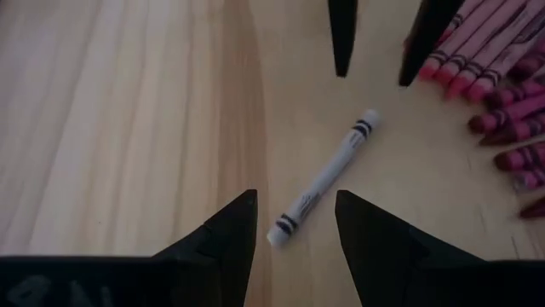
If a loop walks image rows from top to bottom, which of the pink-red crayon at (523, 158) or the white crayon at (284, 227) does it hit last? the white crayon
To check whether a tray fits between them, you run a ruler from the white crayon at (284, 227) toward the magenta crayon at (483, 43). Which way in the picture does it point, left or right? right
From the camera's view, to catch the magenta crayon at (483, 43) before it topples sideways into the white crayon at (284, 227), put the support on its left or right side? left
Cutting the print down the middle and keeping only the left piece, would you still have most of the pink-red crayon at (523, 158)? no
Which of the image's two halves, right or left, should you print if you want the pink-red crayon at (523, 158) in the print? right
